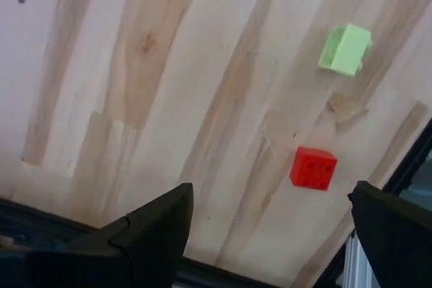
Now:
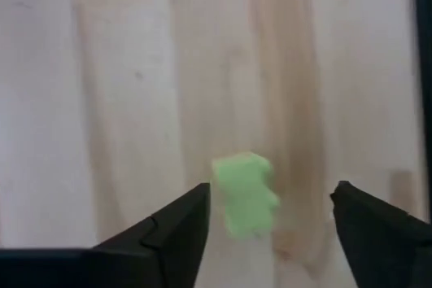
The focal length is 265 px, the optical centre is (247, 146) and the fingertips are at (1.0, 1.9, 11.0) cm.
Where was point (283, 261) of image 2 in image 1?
[327, 112]
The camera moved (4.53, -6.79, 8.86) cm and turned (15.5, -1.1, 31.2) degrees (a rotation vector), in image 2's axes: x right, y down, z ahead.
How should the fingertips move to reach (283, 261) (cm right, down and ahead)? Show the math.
Same point in image 1: (327, 112)
Lens distortion: small
Corrected for the turn = (327, 112) rotated by (-15.5, 1.1, -31.2) degrees = (321, 143)
Parallax in y = 143 - 261 = -118 px
Pixels from centre = 143 - 146 = -3 px
Depth = (focal length * move down - pixels from centre * move ahead) / parallax = (265 * (-6.79) - (-3) * 8.86) / (-118) = (-1799.35 - (-26.58)) / (-118) = -1772.77 / (-118) = 15.0 cm
Right of the camera = (x - centre x) * depth / focal length = (283 - 247) * 15.0 / 265 = 2.0 cm
Down from the camera = (y - centre y) * depth / focal length = (261 - 146) * 15.0 / 265 = 6.5 cm
Offset = (right, down, depth) - fingertips = (2.0, 6.5, 15.0) - (1.0, 1.9, 11.0) = (1.0, 4.6, 4.0) cm
Is that point where the fingertips would close? no
